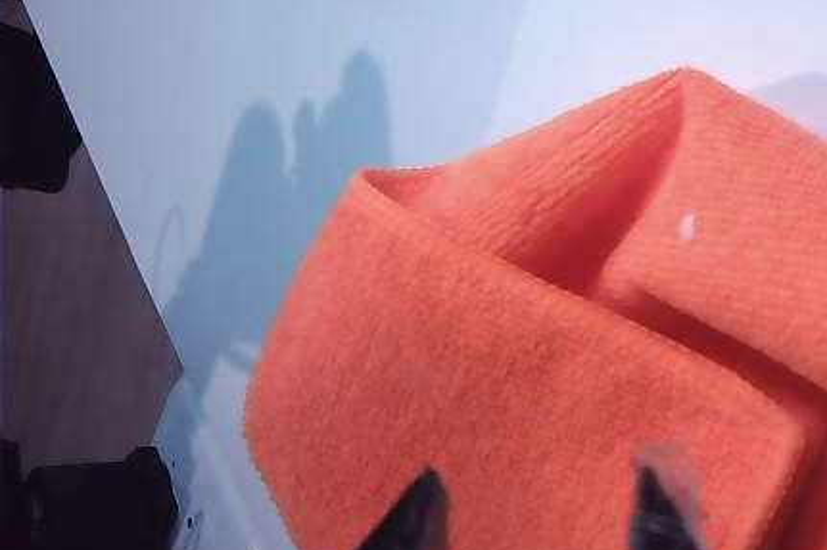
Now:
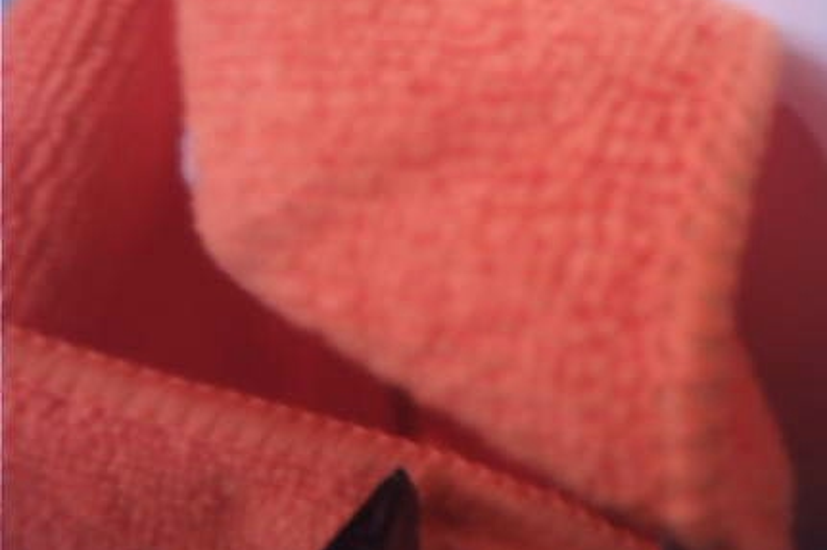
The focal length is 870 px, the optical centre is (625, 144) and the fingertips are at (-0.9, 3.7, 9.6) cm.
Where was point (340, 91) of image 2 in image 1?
[788, 210]
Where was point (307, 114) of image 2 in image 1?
[774, 217]
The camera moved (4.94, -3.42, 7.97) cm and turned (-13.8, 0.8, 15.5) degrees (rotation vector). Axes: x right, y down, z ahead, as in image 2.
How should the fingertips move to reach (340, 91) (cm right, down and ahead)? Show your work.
In image 1: (788, 210)
Lens distortion: small
With the camera's turn undone = (788, 210) rotated by (13.8, -0.8, -15.5) degrees = (761, -44)
Disparity in x = 761 − 340 = 421 px
Pixels from centre = 761 − 625 = 136 px
Depth = (focal length × move right − pixels from centre × move ahead) ÷ disparity = (870 × 4.94 − 136 × 7.97) ÷ 421 = (4297.8 − 1083.92) ÷ 421 = 3213.88 ÷ 421 = 7.6 cm
Right of the camera = (x − centre x) × depth ÷ focal length = (340 − 625) × 7.6 ÷ 870 = -2.5 cm
Down from the camera = (y − centre y) × depth ÷ focal length = (91 − 144) × 7.6 ÷ 870 = -0.5 cm
Offset = (right, down, depth) − fingertips = (-2.5, -0.5, 7.6) − (-0.9, 3.7, 9.6) = (-1.6, -4.2, -2.0) cm
Is that point where the fingertips would close? no
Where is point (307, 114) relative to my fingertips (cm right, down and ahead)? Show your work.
In image 1: (774, 217)
Lens distortion: small
With the camera's turn undone = (774, 217) rotated by (13.8, -0.8, -15.5) degrees = (749, -33)
Disparity in x = 749 − 307 = 442 px
Pixels from centre = 749 − 625 = 124 px
Depth = (focal length × move right − pixels from centre × move ahead) ÷ disparity = (870 × 4.94 − 124 × 7.97) ÷ 442 = (4297.8 − 988.28) ÷ 442 = 3309.52 ÷ 442 = 7.5 cm
Right of the camera = (x − centre x) × depth ÷ focal length = (307 − 625) × 7.5 ÷ 870 = -2.7 cm
Down from the camera = (y − centre y) × depth ÷ focal length = (114 − 144) × 7.5 ÷ 870 = -0.3 cm
Offset = (right, down, depth) − fingertips = (-2.7, -0.3, 7.5) − (-0.9, 3.7, 9.6) = (-1.8, -4.0, -2.1) cm
Is that point where the fingertips would close? no
